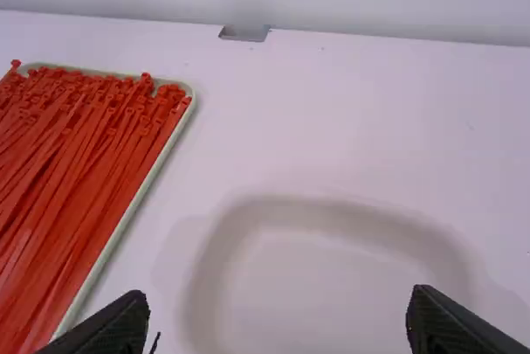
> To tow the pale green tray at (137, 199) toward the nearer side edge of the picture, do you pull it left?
yes
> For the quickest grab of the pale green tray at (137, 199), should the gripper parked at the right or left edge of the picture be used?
left
